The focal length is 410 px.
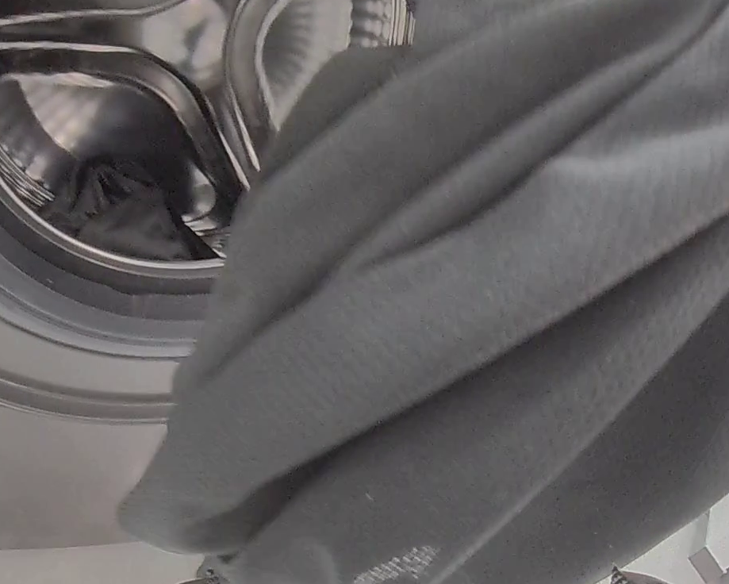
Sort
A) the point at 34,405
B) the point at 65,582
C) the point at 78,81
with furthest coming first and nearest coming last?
the point at 78,81 > the point at 65,582 > the point at 34,405

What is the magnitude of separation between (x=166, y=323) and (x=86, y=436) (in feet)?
0.37

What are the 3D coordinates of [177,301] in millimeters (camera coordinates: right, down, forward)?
(-132, 3, 282)

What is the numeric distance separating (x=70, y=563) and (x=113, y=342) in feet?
0.99

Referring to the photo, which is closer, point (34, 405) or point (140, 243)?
point (34, 405)

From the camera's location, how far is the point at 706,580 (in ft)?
3.36

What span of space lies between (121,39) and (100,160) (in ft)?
0.42

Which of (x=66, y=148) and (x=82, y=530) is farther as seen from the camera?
(x=66, y=148)

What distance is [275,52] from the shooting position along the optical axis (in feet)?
1.45

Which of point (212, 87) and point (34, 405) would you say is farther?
point (212, 87)

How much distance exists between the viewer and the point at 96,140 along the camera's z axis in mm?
409

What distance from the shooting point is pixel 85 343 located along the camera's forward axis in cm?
22.8

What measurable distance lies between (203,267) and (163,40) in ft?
0.84

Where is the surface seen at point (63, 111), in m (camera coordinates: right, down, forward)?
(-0.313, -0.199, 0.375)

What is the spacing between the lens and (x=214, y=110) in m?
0.45

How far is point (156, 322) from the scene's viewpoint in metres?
0.25

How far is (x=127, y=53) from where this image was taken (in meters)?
0.37

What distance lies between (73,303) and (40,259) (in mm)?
43

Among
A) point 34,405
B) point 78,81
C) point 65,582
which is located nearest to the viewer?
point 34,405

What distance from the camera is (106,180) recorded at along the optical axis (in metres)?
0.36

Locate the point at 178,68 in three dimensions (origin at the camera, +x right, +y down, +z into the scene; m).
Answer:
(-0.194, -0.238, 0.401)

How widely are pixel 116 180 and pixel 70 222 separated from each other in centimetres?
6.4

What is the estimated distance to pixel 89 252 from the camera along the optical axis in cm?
26.8
